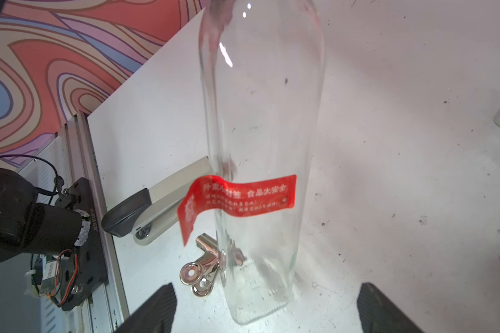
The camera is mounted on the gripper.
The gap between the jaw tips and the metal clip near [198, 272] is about 6.3 in.
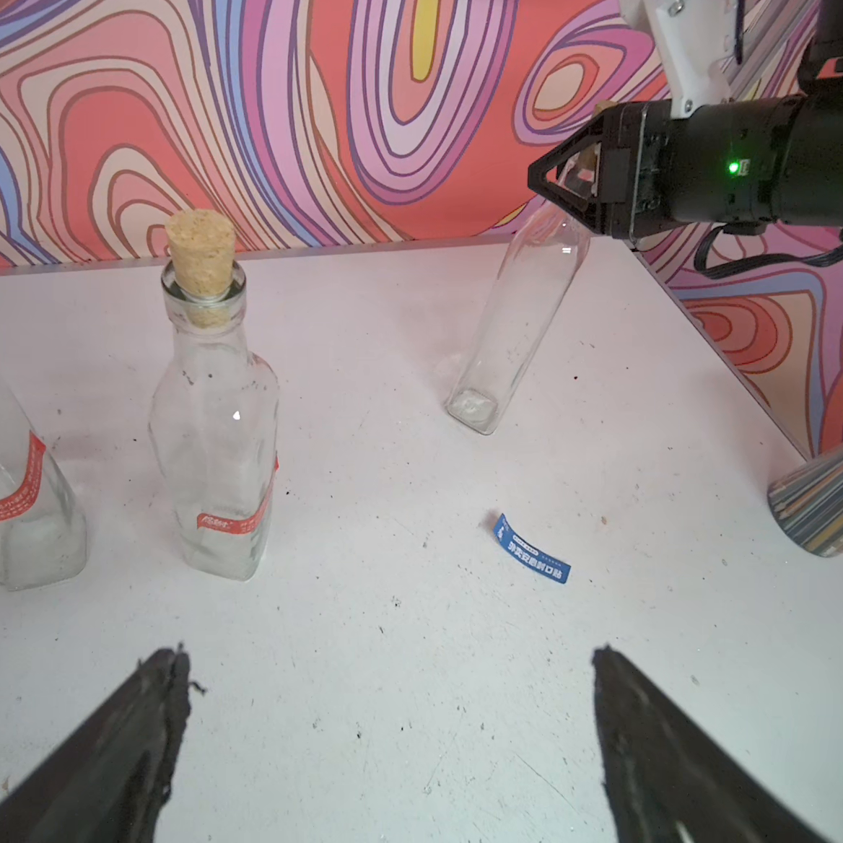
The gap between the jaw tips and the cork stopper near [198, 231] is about 5.4 in.
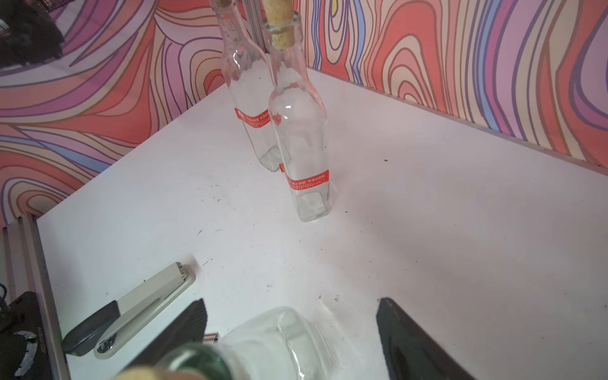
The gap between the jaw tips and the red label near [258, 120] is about 11.2 in.
